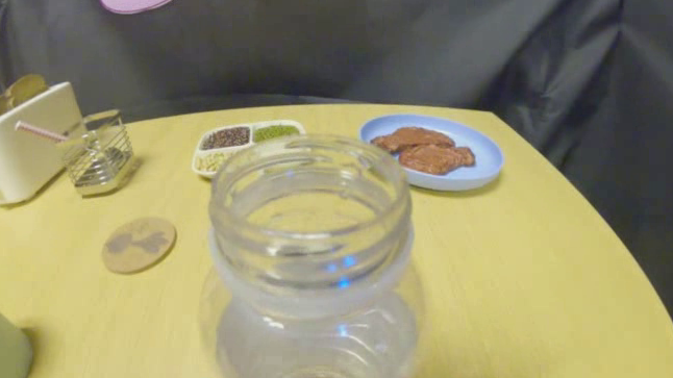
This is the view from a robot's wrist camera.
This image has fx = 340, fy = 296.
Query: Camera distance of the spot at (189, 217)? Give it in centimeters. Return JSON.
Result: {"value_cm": 33.3}
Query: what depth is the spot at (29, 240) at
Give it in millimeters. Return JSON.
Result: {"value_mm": 309}
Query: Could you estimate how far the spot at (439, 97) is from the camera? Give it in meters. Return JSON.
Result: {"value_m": 0.685}
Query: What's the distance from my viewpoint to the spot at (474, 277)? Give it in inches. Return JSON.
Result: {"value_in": 10.3}
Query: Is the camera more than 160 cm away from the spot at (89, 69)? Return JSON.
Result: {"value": false}
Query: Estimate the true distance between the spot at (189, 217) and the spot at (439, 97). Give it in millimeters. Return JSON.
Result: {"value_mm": 572}
